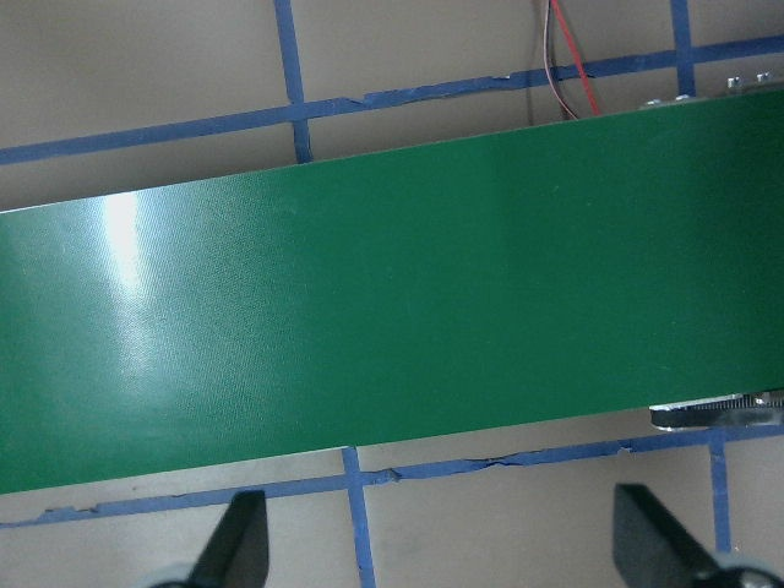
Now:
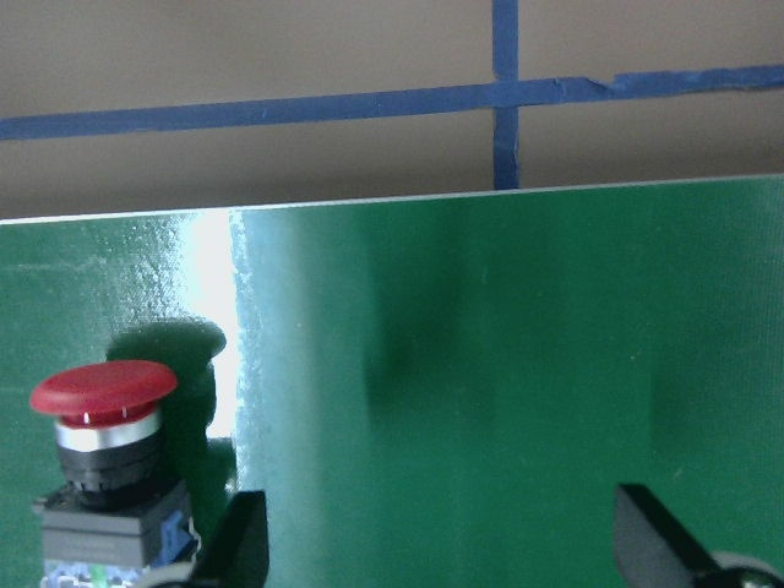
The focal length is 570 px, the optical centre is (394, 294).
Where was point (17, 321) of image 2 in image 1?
out of view
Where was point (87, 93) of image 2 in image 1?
[15, 133]
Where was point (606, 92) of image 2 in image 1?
[361, 105]
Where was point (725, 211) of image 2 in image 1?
[395, 168]
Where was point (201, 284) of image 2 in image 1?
[101, 243]
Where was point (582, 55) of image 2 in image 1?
[342, 84]
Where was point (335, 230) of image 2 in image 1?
[178, 201]
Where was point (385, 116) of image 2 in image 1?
[222, 132]
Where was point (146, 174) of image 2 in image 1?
[63, 185]
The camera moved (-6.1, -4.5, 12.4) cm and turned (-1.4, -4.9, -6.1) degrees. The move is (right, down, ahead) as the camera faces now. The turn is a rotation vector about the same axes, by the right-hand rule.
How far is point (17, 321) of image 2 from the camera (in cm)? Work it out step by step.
Match in image 1: out of view, so can't triangulate
Depth by eye: about 19.0 cm
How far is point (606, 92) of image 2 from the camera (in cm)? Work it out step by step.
Match in image 1: (361, 105)
Lens distortion: small
Without the rotation = (361, 105) rotated by (1.4, 4.9, 6.1) degrees = (431, 90)
Disparity in x = 431 - 606 = -175 px
Pixels from centre = 431 - 394 = 37 px
Depth = (focal length * move right - pixels from centre * move ahead) / disparity = (570 * (-6.1) - 37 * 12.4) / (-175) = (-3477 - 458.8) / (-175) = -3935.8 / (-175) = 22.5 cm
